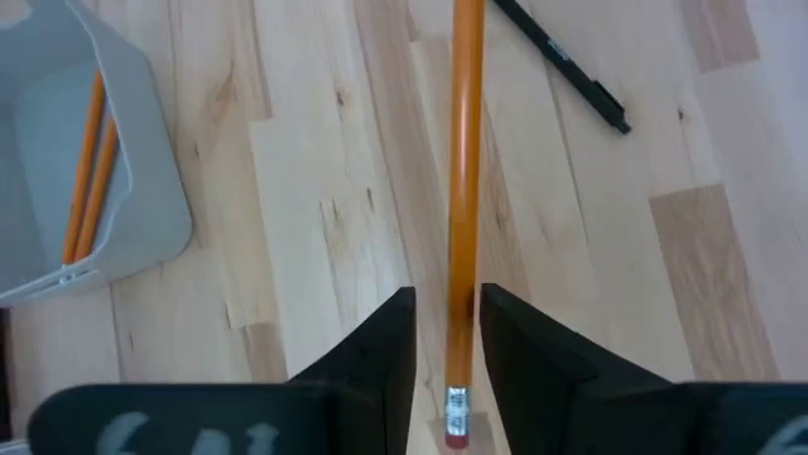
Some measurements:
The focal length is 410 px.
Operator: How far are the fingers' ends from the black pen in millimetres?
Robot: Around 226 mm, I'd say.
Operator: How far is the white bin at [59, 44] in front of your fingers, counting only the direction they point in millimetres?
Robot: 236 mm forward.
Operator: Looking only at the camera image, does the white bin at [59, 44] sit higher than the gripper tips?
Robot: Yes.
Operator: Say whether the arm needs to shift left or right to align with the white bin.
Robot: Hmm, left.
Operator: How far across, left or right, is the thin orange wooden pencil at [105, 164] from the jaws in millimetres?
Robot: Just about 245 mm left.
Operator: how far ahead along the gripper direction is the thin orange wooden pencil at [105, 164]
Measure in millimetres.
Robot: About 214 mm along the axis.
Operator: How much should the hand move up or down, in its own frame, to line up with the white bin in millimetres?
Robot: Moving 84 mm up aligns it.
